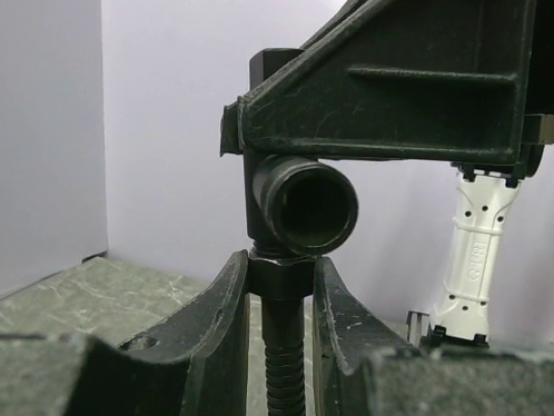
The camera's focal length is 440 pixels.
**Question:** I'm trying to tell which is farther from the camera, the surface at (41,231) or the surface at (386,67).
**Answer:** the surface at (41,231)

**Question:** Does the surface at (91,115) sit beyond the 200 centimeters mark from the camera?
**Answer:** no

**Question:** From this vantage point, how far off is the surface at (522,254) (cm)?
**Answer:** approx. 77.1 centimeters

